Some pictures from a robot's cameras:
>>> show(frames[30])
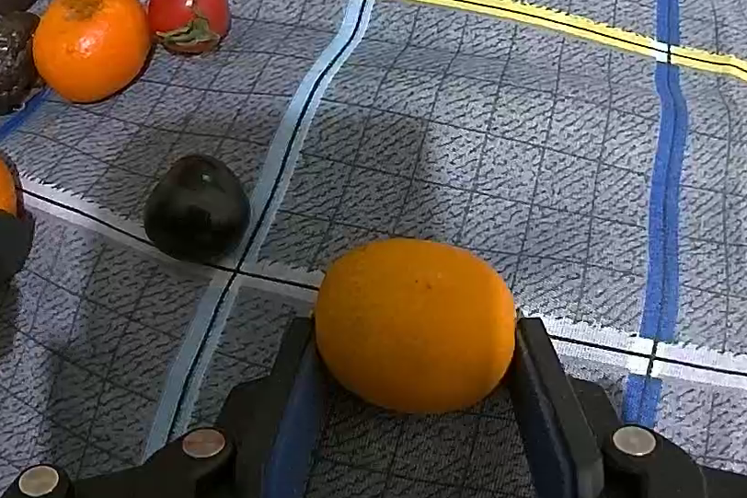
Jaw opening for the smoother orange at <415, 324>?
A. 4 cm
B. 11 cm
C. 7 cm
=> A. 4 cm
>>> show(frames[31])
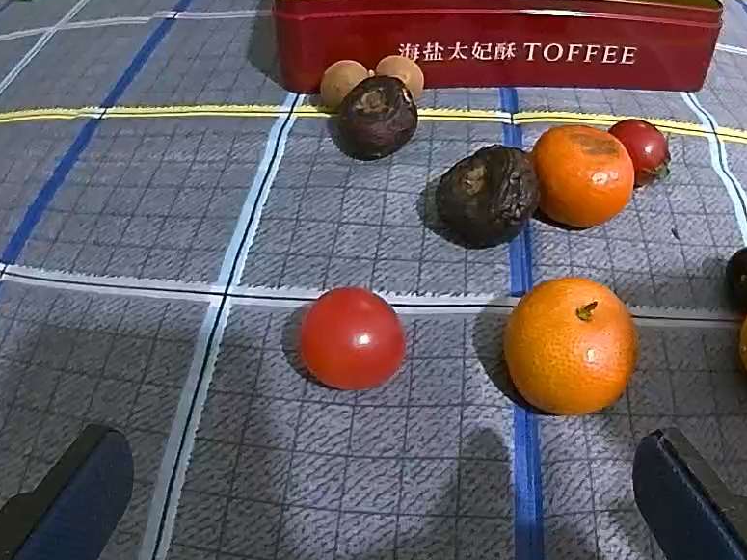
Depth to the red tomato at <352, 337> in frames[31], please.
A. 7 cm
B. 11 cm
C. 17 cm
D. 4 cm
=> C. 17 cm
